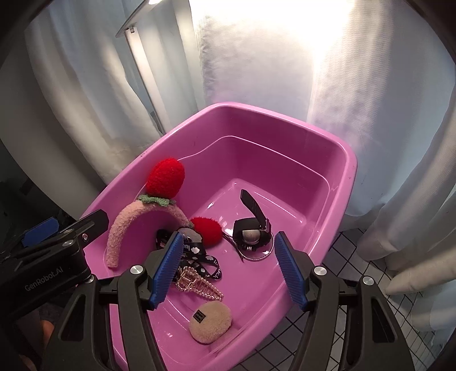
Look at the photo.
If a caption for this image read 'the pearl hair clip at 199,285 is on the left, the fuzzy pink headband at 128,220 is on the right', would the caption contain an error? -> yes
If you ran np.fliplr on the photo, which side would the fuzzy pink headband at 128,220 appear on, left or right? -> right
